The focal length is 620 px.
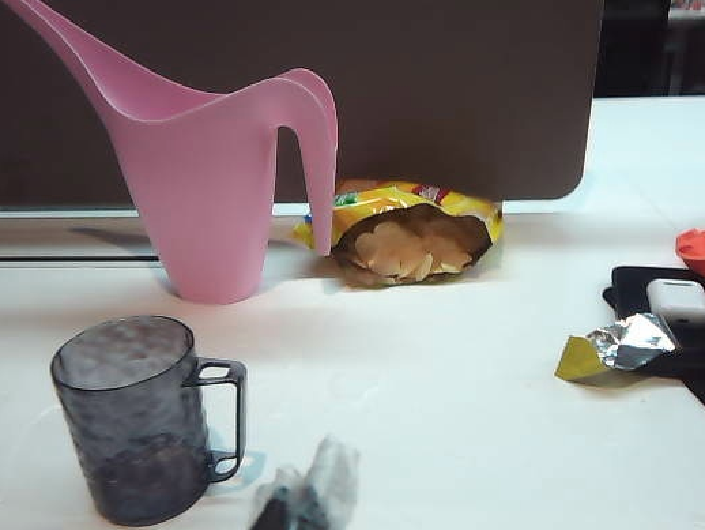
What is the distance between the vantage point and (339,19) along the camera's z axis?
0.675 metres

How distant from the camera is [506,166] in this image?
28.75 inches

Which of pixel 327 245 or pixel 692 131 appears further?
pixel 692 131

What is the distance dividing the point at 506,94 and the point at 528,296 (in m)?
0.243

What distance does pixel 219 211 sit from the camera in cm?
54.3

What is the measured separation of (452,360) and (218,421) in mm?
188

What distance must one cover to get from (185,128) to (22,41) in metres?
0.374

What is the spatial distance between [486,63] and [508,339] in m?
0.324

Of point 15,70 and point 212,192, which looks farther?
point 15,70

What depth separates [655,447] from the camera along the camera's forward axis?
400 mm

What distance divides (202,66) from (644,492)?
0.610 metres

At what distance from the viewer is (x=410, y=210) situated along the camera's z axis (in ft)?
2.136

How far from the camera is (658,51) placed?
3.288 metres

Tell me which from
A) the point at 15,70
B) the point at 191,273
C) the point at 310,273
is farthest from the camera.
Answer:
the point at 15,70

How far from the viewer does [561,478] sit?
0.380 meters

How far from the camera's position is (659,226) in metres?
0.727

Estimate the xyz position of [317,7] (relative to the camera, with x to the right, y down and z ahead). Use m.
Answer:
(-0.038, -0.280, 0.672)

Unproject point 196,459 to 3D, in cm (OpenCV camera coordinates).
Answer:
(-9.2, 11.5, 36.7)

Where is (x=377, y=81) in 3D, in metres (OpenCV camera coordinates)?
(0.029, -0.208, 0.699)

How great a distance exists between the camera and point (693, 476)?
1.237 ft

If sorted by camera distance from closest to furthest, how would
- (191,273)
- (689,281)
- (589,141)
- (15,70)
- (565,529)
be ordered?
1. (565,529)
2. (689,281)
3. (191,273)
4. (15,70)
5. (589,141)

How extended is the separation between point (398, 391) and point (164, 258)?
0.267 metres
